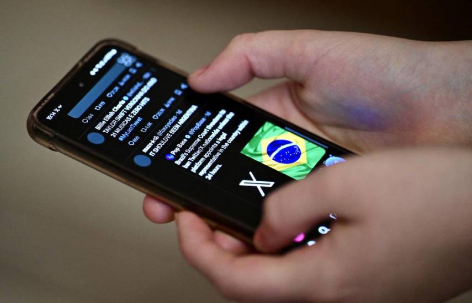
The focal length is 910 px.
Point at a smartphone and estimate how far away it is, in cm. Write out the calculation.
Position in the image: (178, 139)
Edge pixels: (49, 92), (334, 216)
Size in the image = √((334 − 49)² + (216 − 92)²) = 311 px
Physical size ≈ 13.2 cm
Depth = focal length × physical size / size in the image = 910 × 13.2 / 311 = 38.6 cm
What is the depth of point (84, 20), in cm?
48.8
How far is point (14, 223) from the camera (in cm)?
42.8
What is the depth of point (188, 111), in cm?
39.9
